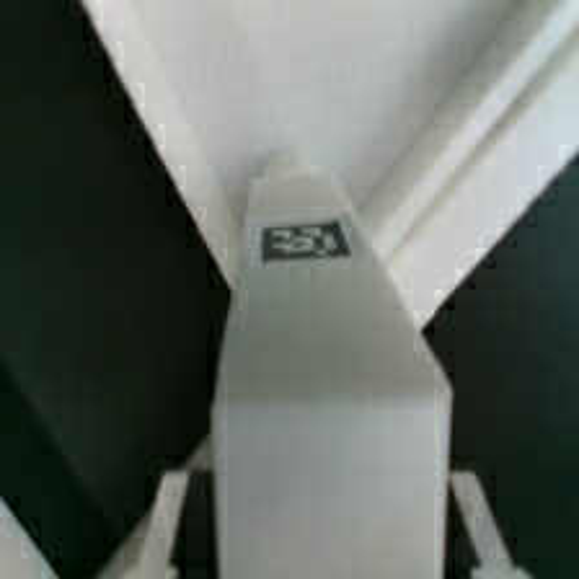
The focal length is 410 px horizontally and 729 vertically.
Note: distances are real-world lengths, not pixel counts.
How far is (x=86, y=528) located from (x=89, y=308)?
70 mm

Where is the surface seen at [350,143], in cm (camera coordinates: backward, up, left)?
(-17.6, 3.4, -2.4)

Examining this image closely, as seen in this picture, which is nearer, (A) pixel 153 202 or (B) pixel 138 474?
(A) pixel 153 202

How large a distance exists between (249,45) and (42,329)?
0.120 m

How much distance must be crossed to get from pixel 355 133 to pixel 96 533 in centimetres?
17.3

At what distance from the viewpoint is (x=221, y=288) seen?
0.619 feet

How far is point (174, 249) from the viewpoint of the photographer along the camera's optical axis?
184 mm

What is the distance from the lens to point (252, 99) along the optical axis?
0.171 m

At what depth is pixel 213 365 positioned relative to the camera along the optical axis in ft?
0.644

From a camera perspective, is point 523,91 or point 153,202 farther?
point 153,202

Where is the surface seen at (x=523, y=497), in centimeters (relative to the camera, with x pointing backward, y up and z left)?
(-22.2, -6.5, -12.5)

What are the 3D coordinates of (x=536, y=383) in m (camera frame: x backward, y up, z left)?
(-0.208, -0.028, -0.123)

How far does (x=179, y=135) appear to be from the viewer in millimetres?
160

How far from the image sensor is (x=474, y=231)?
15.9cm

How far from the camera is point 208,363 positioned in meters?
0.196

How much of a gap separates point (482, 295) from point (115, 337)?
0.571 feet

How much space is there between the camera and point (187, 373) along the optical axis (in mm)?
197

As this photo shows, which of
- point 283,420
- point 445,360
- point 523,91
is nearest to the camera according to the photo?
point 283,420

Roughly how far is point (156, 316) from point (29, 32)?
0.268ft

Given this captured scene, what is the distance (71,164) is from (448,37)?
0.161m

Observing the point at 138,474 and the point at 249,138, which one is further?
the point at 138,474

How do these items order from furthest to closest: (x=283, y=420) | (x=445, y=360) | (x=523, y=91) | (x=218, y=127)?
(x=445, y=360) → (x=218, y=127) → (x=523, y=91) → (x=283, y=420)

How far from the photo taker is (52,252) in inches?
7.15
